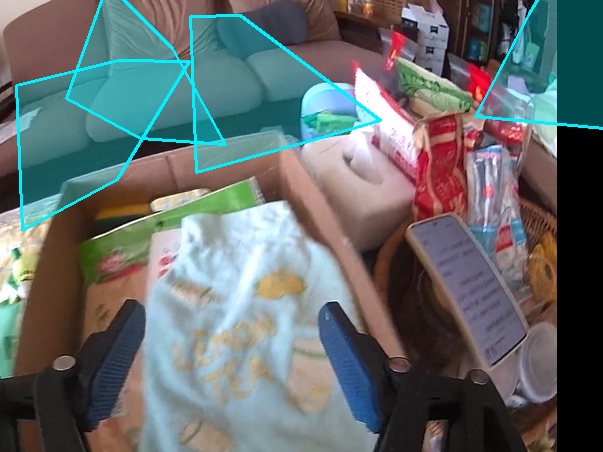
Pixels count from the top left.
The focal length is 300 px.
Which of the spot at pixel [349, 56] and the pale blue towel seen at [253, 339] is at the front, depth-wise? The closer one is the pale blue towel seen at [253, 339].
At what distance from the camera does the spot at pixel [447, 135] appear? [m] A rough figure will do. I'd say 0.30 meters.
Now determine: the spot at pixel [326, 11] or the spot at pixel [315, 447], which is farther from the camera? The spot at pixel [326, 11] lies farther out.
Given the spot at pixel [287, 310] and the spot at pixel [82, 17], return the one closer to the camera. The nearer one is the spot at pixel [287, 310].
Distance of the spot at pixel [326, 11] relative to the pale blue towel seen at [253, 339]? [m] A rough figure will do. That's roughly 1.60 meters.
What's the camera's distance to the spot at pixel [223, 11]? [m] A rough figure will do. It's roughly 1.16 meters from the lens.
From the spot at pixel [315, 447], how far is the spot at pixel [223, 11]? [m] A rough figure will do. Estimated: 1.57 meters.
